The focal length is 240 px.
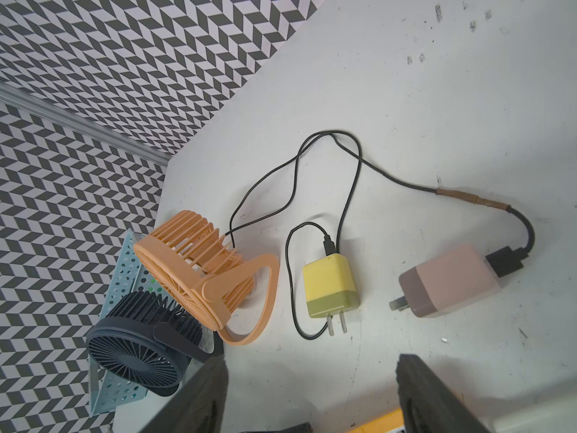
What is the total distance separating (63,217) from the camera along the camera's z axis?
24.34 inches

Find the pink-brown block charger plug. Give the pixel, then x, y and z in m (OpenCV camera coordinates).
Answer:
[453, 285], at (0.091, 0.035, 0.132)

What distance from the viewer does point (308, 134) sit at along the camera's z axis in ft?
1.016

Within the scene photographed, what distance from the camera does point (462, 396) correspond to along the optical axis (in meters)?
0.144

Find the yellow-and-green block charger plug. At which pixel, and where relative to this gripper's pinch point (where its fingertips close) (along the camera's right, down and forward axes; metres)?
(330, 285), offset (0.028, -0.002, 0.103)

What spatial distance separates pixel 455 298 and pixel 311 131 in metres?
0.236

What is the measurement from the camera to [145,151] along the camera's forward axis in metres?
0.735

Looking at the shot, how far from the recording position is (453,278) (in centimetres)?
13.3

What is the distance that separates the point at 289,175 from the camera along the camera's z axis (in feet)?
1.036

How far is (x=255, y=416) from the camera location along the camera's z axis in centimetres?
25.4

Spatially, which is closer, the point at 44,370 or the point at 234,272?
the point at 234,272

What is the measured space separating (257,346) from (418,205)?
222 millimetres

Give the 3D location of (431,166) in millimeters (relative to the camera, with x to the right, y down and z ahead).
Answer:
(115, -37, 194)

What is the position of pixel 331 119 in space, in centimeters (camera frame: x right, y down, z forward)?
(5.2, -10.6, 28.9)

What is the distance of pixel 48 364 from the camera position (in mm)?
559

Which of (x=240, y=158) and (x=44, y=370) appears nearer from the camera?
(x=240, y=158)

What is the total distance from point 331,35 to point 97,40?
0.439 meters

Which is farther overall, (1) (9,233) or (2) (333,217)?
(1) (9,233)

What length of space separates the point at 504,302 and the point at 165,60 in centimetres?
60.2
